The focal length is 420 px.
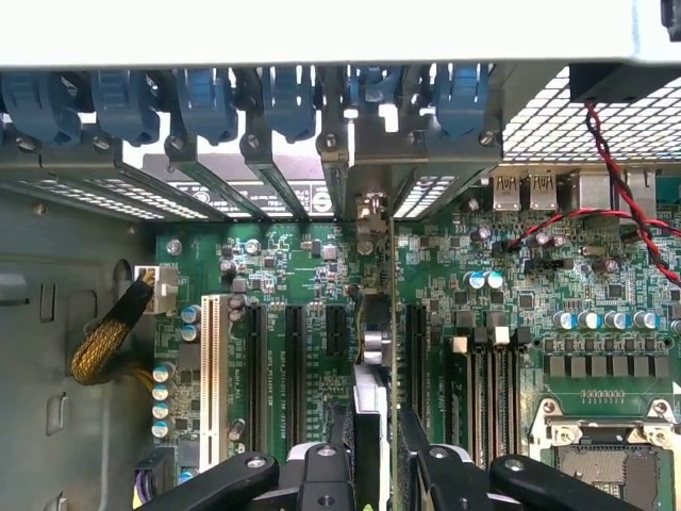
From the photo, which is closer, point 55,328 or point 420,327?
point 55,328

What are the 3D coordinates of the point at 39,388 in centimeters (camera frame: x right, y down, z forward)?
(-10.7, 4.6, 14.8)

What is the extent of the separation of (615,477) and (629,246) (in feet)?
0.38

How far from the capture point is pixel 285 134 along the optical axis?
0.10 m

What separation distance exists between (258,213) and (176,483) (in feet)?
0.47

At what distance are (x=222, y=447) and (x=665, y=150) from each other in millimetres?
236

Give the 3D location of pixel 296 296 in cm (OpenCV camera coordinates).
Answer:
(-2.2, 1.9, 21.8)

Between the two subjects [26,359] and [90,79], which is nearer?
[90,79]

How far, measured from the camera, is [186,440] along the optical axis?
212 mm

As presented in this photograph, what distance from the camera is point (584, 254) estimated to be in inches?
8.48

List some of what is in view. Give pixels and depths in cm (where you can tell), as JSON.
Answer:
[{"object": "motherboard", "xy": [511, 309], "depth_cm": 21.5}, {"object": "blue clips", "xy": [279, 101], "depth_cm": 9.7}, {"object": "capacitors", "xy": [483, 279], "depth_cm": 21.0}, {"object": "gpu", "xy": [375, 368]}]

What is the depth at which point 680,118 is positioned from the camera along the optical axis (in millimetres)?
133

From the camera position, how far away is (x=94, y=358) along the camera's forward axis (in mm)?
149

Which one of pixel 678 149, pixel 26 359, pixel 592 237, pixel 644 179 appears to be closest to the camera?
pixel 26 359

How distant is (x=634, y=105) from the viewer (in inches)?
4.90

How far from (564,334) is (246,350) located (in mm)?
164

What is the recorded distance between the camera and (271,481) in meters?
0.10

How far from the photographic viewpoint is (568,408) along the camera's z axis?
0.21 metres
